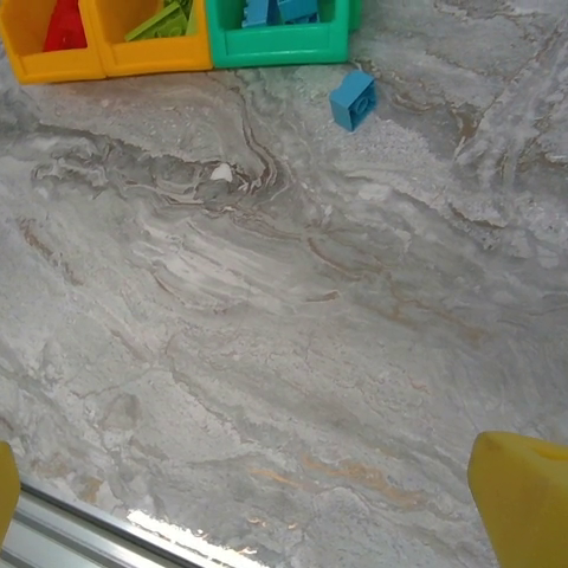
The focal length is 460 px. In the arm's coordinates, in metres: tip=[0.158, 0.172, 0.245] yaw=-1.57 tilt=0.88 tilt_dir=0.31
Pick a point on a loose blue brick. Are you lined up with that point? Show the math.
Loose blue brick: at (353, 98)
Where the gripper would land, going straight down: (368, 463)
Gap right in the picture ~ 0.024 m (as if seen from straight overhead; perspective puts the point's pixel left of the landing spot)
Gap up in the picture ~ 0.260 m
Picture right, in the arm's axes = (cos(yaw), sin(yaw)) = (cos(-1.57), sin(-1.57)) = (0.001, -1.000)
Picture up, in the arm's axes = (-sin(yaw), cos(yaw)) = (1.000, 0.001)
Move = gap right * picture right + gap up * picture up = 0.024 * (0.001, -1.000) + 0.260 * (1.000, 0.001) = (0.260, -0.024) m
New position = tip + move = (0.158, 0.172) + (0.260, -0.024) = (0.418, 0.148) m
Length of the move = sqrt(0.260**2 + (-0.024)**2) = 0.261 m
Lined up (within 0.02 m)? 0.261 >= 0.02, so no
